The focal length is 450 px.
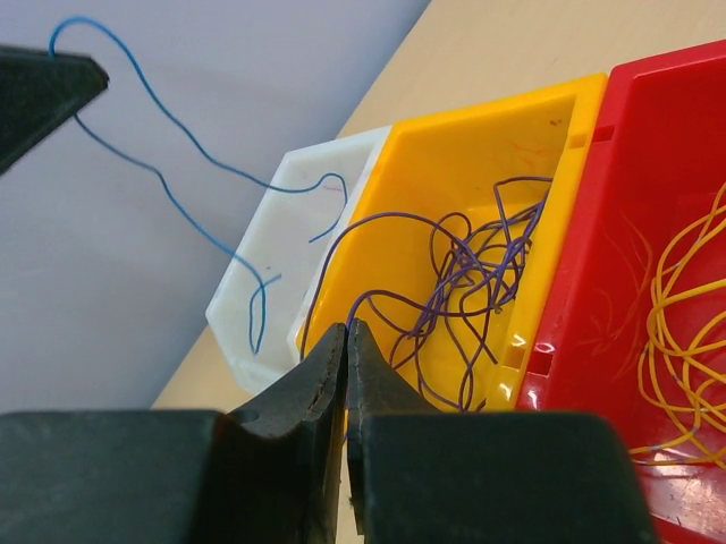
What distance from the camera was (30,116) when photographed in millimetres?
187

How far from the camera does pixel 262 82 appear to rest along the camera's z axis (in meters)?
0.477

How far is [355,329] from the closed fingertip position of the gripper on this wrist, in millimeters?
14

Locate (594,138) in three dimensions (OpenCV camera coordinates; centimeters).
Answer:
(8.5, -5.0, 16.4)

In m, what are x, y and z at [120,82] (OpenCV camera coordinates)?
(-0.228, -0.181, 0.414)

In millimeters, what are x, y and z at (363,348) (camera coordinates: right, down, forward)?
(0, 19, 115)

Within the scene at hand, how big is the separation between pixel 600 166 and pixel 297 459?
0.505 ft

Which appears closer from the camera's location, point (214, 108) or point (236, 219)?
point (214, 108)

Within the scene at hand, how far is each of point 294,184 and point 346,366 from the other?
259 millimetres

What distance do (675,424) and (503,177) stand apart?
143mm

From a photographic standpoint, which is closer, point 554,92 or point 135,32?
point 554,92

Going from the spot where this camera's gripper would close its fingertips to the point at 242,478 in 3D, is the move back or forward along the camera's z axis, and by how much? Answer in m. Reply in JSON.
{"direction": "back", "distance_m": 0.111}

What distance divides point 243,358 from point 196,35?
0.323 metres

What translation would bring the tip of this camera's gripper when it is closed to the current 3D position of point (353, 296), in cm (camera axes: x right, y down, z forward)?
(-0.1, -0.8, 9.1)

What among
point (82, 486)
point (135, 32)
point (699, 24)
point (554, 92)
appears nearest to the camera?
point (82, 486)

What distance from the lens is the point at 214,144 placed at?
1.557ft

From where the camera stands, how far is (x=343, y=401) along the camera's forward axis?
0.095 m

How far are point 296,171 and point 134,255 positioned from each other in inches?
9.42

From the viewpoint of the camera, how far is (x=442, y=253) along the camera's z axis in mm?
279

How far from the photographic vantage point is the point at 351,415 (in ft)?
0.252

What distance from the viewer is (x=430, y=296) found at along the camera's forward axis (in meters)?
0.273

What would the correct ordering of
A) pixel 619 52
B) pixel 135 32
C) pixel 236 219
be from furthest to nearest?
pixel 236 219
pixel 135 32
pixel 619 52

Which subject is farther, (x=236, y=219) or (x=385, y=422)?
(x=236, y=219)

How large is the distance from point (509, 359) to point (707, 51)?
4.91 inches

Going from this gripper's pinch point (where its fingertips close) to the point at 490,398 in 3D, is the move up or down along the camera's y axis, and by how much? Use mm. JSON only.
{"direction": "down", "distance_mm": 21}

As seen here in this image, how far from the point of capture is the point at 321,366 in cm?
10.2

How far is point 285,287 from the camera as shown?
34.8 cm
